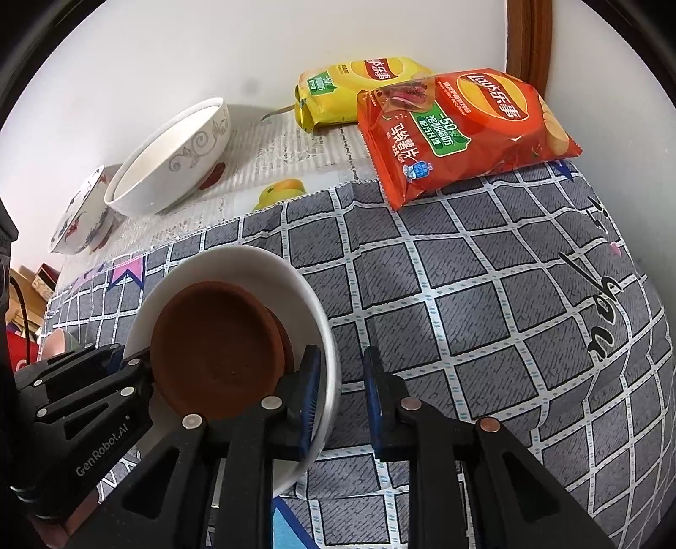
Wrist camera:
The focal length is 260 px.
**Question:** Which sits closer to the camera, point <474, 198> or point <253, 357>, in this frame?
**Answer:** point <253, 357>

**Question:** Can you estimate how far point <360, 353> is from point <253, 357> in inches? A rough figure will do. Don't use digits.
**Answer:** two inches

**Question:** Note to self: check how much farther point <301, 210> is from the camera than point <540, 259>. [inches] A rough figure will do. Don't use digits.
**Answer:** two inches

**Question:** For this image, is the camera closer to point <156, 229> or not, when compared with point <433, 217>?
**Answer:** nope

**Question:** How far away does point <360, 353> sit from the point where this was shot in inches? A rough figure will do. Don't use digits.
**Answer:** six inches

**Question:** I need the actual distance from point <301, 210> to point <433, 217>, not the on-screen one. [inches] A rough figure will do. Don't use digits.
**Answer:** four inches

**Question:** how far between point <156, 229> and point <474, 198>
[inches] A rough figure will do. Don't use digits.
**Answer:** thirteen inches

